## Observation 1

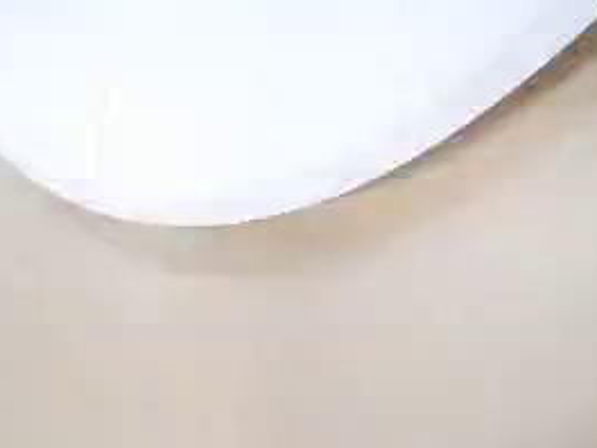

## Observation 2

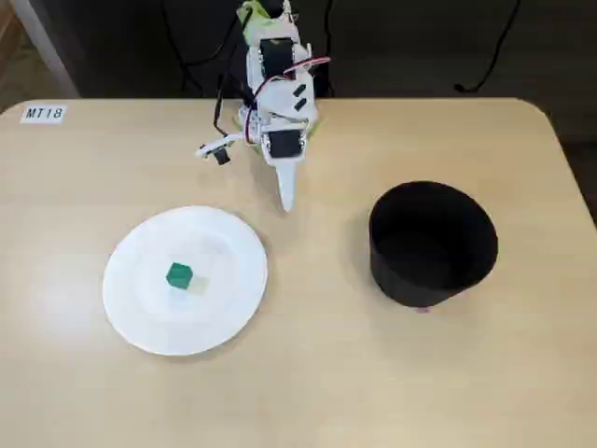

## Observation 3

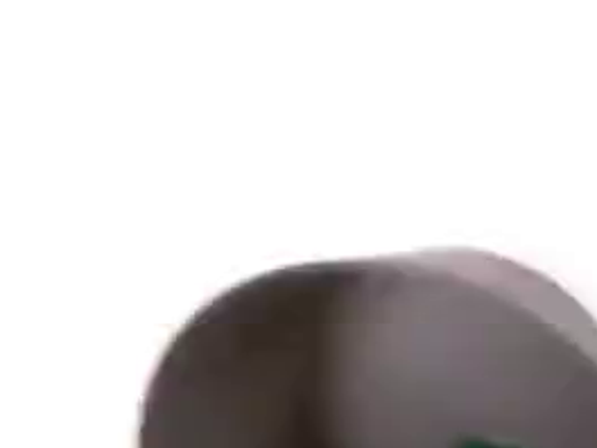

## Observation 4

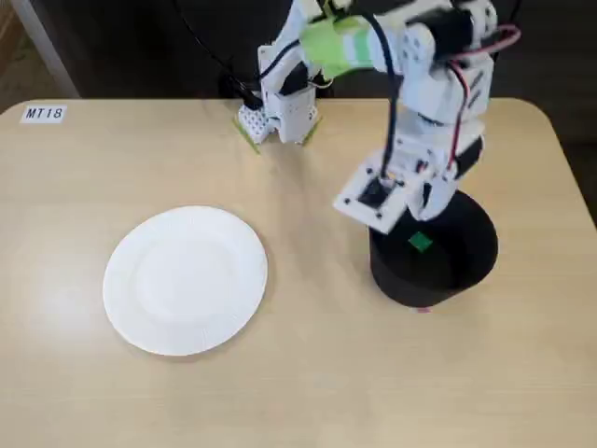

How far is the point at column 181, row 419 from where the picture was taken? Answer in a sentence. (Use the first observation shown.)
The z-distance from the camera to the point at column 181, row 419 is 149 millimeters.

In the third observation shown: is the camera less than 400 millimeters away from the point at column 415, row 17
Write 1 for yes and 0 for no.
1

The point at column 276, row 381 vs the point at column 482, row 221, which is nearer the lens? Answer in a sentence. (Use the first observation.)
Comparing the point at column 276, row 381 and the point at column 482, row 221, the smaller distance from the camera belongs to the point at column 482, row 221.

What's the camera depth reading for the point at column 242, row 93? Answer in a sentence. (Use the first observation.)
The range from the camera to the point at column 242, row 93 is 120 millimeters.

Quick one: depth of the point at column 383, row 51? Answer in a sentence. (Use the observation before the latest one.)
From the lens, the point at column 383, row 51 is about 249 millimeters away.

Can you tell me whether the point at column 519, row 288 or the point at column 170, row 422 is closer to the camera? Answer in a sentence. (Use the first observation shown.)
Checking the point at column 519, row 288 against the point at column 170, row 422, the one with less depth is the point at column 519, row 288.

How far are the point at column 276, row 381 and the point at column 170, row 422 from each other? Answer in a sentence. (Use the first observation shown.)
The direct distance between the point at column 276, row 381 and the point at column 170, row 422 works out to 29 millimeters.

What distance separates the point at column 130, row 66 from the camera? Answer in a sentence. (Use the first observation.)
The point at column 130, row 66 appears at a camera distance of 131 millimeters.

